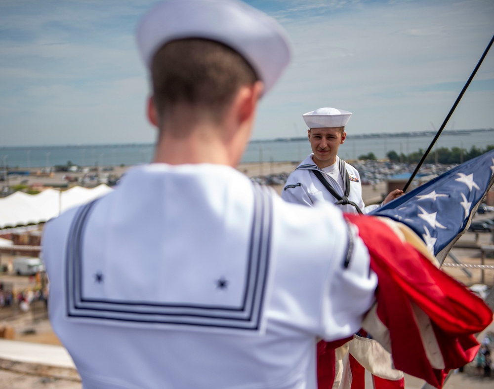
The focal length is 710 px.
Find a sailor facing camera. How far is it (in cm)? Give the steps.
Location: (328, 167)
Endpoints: (316, 109), (344, 211)
Apparent size = √((344 − 316)² + (211 − 109)²) = 106 px
Actual size ≈ 52.6 cm
Depth = focal length × actual size / apparent size = 710 × 52.6 / 106 = 352.3 cm
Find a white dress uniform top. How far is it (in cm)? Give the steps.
Location: (317, 191)
Endpoints: (287, 180), (379, 206)
Apparent size = √((379 − 287)² + (206 − 180)²) = 96 px
Actual size ≈ 47.2 cm
Depth = focal length × actual size / apparent size = 710 × 47.2 / 96 = 349.1 cm
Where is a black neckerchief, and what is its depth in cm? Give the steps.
Location: (328, 185)
Endpoints: (306, 164), (362, 212)
Apparent size = √((362 − 306)² + (212 − 164)²) = 74 px
Actual size ≈ 36.8 cm
Depth = focal length × actual size / apparent size = 710 × 36.8 / 74 = 353.1 cm
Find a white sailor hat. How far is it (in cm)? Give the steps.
Location: (326, 118)
Endpoints: (304, 119), (351, 115)
Apparent size = √((351 − 304)² + (119 − 115)²) = 47 px
Actual size ≈ 23.9 cm
Depth = focal length × actual size / apparent size = 710 × 23.9 / 47 = 361.0 cm
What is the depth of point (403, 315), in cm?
185.1
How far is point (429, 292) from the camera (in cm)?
185.1
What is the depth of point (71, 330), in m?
1.766
